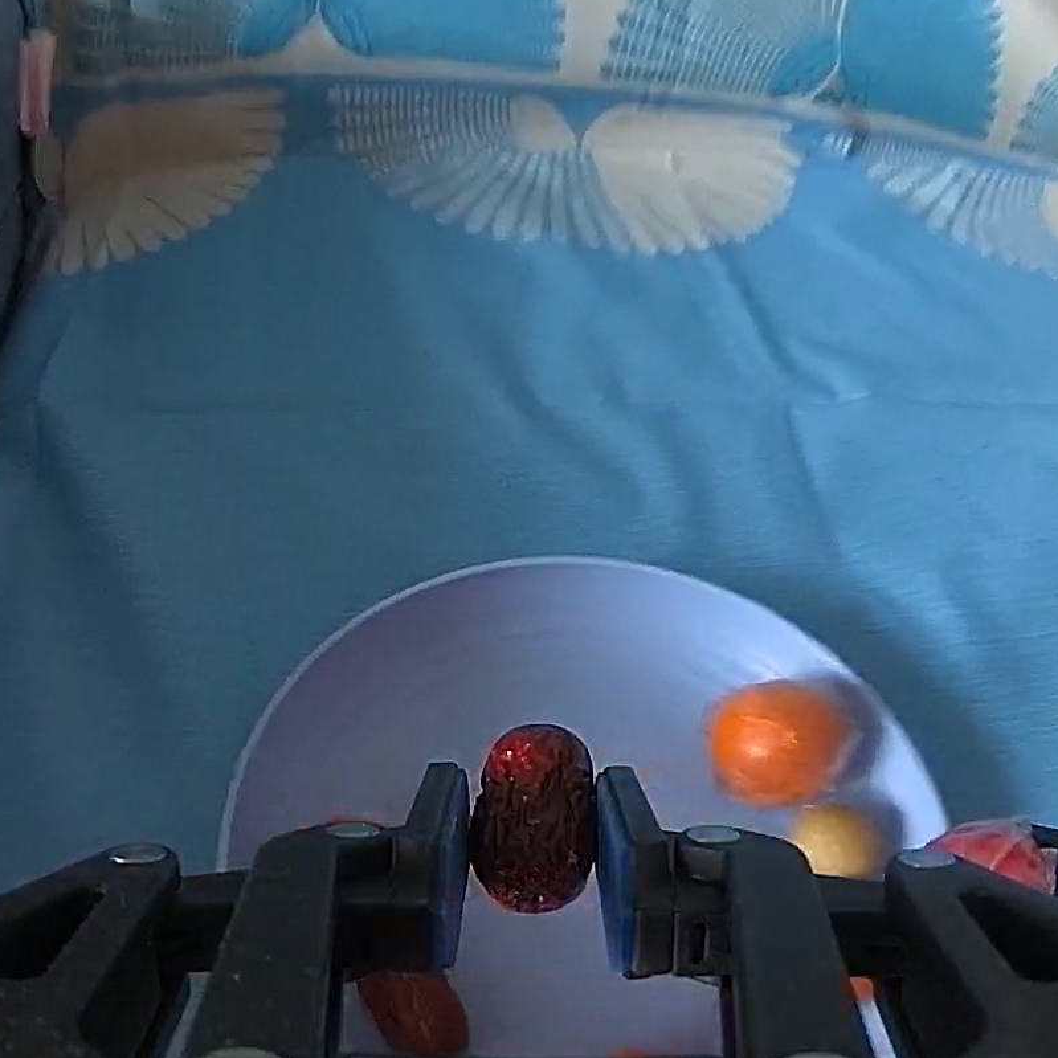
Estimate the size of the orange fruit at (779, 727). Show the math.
Real size ≈ 3.5 cm
Edge pixels: (779, 681), (779, 805)
Size in pixels = 805 - 681 = 124 px
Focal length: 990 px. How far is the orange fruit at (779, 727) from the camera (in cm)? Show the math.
Distance = focal length * real size / size in pixels = 990 * 3.5 / 124 = 27.9 cm
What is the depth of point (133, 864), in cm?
9.2
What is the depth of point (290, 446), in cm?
35.9
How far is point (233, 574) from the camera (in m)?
0.316
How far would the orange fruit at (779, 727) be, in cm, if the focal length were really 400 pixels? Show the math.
Distance = focal length * real size / size in pixels = 400 * 3.5 / 124 = 11.3 cm
